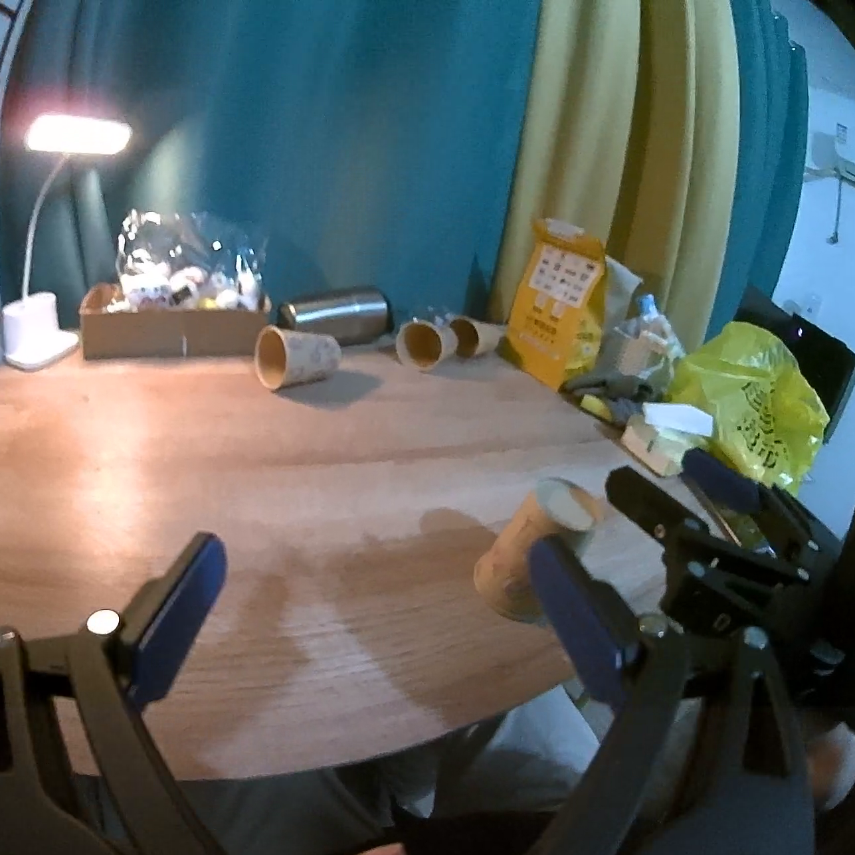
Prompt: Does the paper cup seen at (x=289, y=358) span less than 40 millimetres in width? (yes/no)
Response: no

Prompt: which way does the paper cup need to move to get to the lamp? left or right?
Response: left

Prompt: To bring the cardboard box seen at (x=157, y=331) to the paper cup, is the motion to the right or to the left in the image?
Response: right

